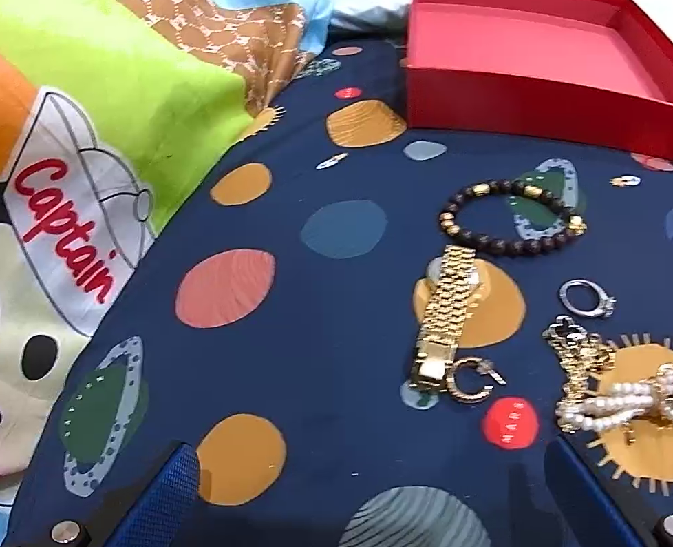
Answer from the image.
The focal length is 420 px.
distance camera pixel (x=636, y=483) 10.6 centimetres
Need to know how much deeper pixel (x=427, y=246) is than pixel (x=239, y=499). 6.8 centimetres
the depth at pixel (x=191, y=147)? 25.4 centimetres
Out of pixel (x=195, y=204) and pixel (x=500, y=222), which one is the farther away? pixel (x=195, y=204)
What's the distance from my viewpoint to pixel (x=626, y=217)? 19.2 centimetres
